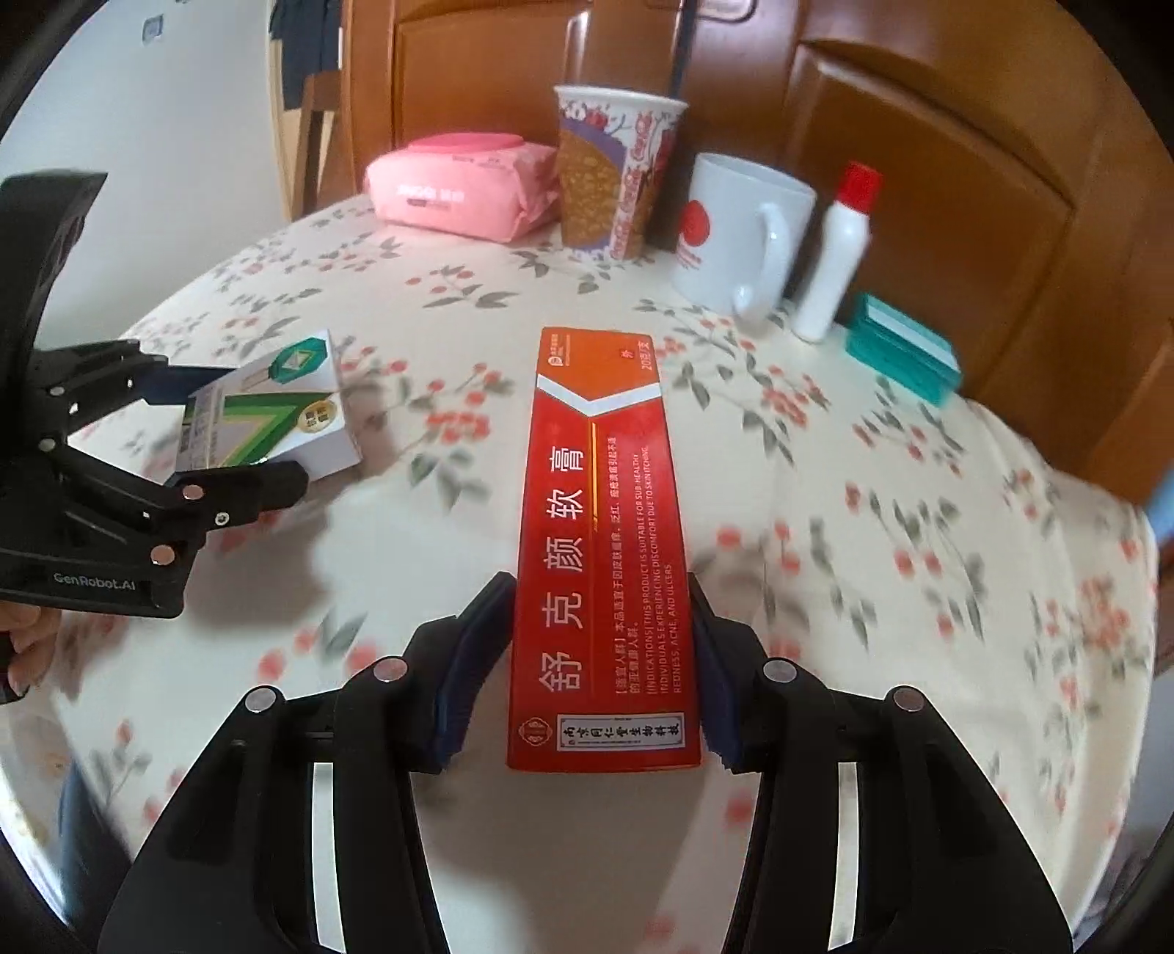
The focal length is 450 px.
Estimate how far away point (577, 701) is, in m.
0.083
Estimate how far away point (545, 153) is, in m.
0.282
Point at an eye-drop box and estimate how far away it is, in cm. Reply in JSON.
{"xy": [294, 412], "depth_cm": 13.9}
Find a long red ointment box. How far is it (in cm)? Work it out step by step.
Location: (599, 478)
Edge pixels: (518, 550), (684, 550)
Apparent size = 684 - 518 = 166 px
Physical size ≈ 3.9 cm
Distance = focal length * physical size / apparent size = 450 * 3.9 / 166 = 10.6 cm
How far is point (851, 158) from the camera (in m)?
0.210
